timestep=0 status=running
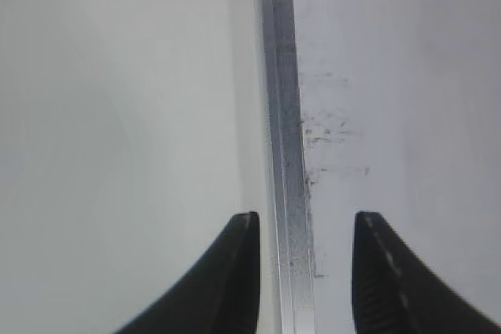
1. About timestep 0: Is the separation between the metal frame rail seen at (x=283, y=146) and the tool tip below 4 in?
Nope
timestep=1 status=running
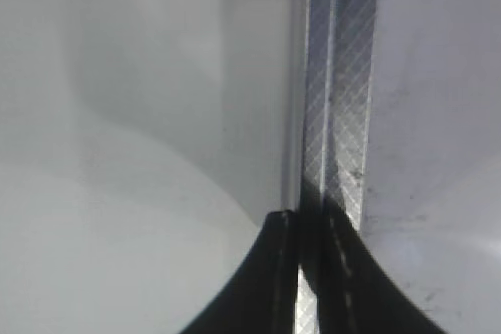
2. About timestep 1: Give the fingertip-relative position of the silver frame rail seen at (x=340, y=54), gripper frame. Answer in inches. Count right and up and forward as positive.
[0.3, 1.9, 0.5]
